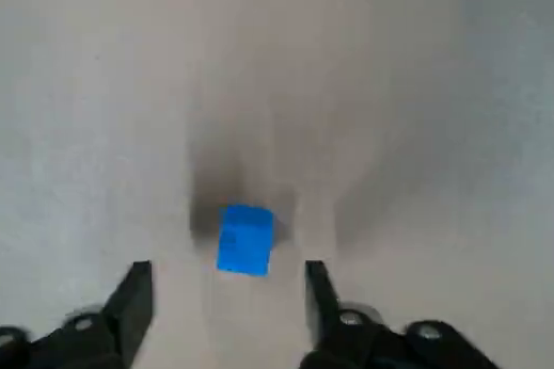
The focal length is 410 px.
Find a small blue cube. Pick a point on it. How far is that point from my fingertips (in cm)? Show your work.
Where the fingertips would meet: at (231, 274), depth ≈ 15.6 cm
Small blue cube: at (247, 228), depth ≈ 15.3 cm
Ahead = object depth - fingertip depth = 15.3 - 15.6 = -0.3 cm
Right of the fingertips ≈ 0.6 cm
Down from the fingertips ≈ -1.8 cm
Total distance = √(ahead² + right² + down²) = √((-0.3)² + 0.6² + (-1.8)²) = 1.9 cm
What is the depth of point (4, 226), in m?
0.178
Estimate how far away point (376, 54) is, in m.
0.161
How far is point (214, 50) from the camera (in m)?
0.162
